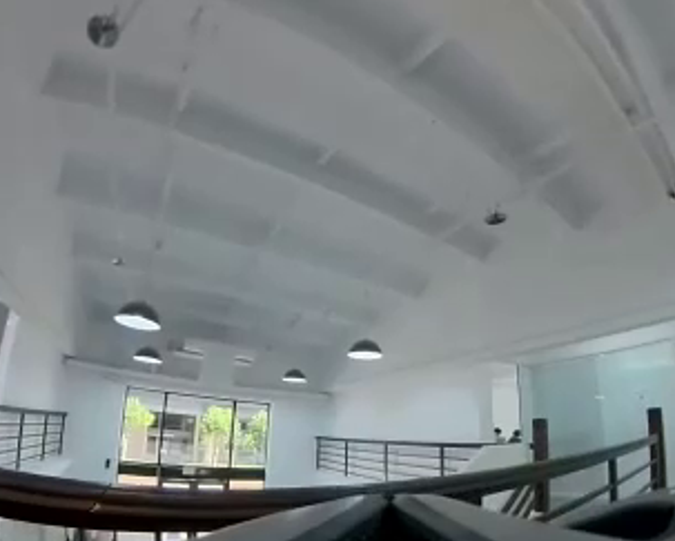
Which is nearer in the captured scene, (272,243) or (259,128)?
(259,128)

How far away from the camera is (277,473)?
5.620m

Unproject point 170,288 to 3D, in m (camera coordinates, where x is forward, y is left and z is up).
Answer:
(5.404, 2.779, -0.240)

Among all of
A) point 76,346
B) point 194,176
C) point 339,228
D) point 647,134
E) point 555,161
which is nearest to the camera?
point 647,134

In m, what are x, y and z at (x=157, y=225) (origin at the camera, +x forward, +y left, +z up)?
(4.159, 2.302, 0.610)

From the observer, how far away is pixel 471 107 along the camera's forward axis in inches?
98.32

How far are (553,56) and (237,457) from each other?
7.324 m

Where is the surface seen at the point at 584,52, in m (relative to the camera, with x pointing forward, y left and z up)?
(1.656, -1.492, 1.464)

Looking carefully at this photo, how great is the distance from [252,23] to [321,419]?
6.235 metres

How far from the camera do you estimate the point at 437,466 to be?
4.262 meters

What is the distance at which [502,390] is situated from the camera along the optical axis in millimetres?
4937

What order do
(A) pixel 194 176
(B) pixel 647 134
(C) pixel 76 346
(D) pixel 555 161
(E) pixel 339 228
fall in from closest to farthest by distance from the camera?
(B) pixel 647 134 → (D) pixel 555 161 → (A) pixel 194 176 → (E) pixel 339 228 → (C) pixel 76 346

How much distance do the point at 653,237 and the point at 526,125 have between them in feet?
5.939

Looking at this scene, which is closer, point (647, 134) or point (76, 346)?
point (647, 134)

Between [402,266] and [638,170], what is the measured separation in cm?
331.0

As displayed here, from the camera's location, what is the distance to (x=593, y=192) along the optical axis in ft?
9.731

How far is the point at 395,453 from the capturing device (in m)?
4.928

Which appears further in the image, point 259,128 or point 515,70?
point 259,128

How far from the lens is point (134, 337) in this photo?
228.39 inches

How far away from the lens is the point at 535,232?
151.11 inches

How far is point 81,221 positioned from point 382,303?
4765 millimetres

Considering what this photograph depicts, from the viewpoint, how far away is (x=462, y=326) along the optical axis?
4.476 metres

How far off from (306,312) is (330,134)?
3.399 m
